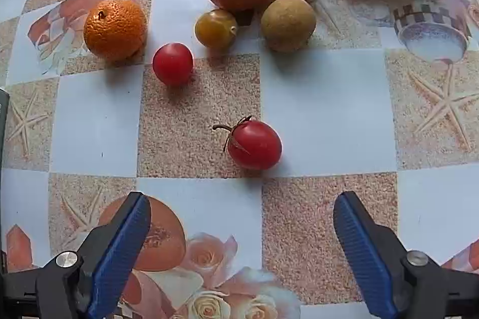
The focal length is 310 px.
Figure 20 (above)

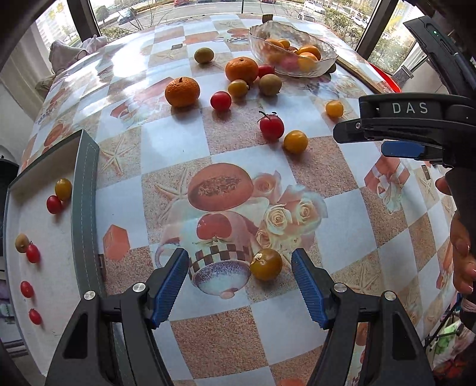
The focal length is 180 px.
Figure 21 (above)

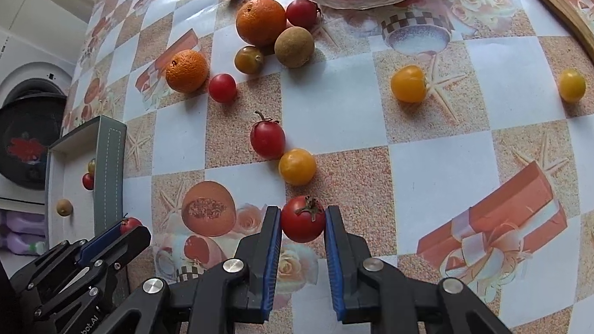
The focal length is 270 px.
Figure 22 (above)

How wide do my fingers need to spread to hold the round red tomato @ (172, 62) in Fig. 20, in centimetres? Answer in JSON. {"estimate_cm": 2.1}
